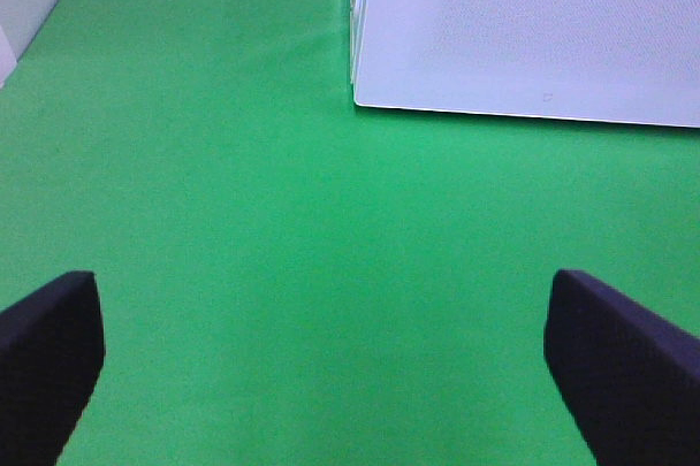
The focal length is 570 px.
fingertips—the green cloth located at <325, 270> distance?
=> About 28 centimeters.
